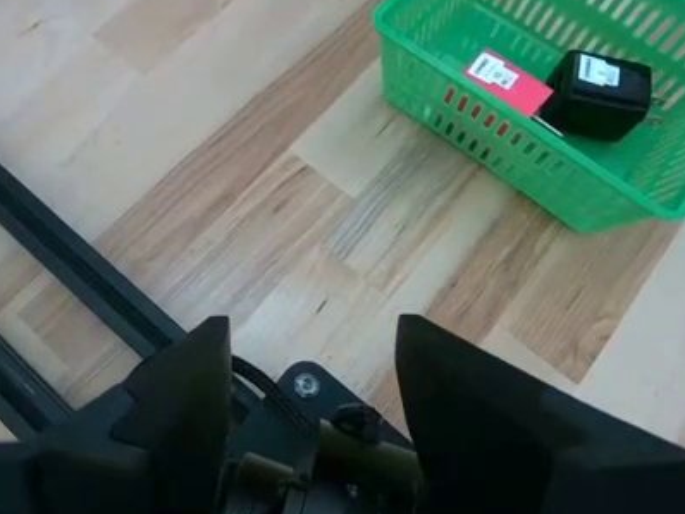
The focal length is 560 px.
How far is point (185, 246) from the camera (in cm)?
26.7
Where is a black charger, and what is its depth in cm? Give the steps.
Pixel: (596, 109)
Endpoints: (589, 136), (606, 57)
Size in pixels = sqrt((606 - 589)^2 + (136 - 57)^2) = 81 px
Real size: about 3.8 cm
Distance from the camera = focal length * real size / size in pixels = 560 * 3.8 / 81 = 26.3 cm
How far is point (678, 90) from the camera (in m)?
0.277
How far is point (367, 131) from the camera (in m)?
0.292
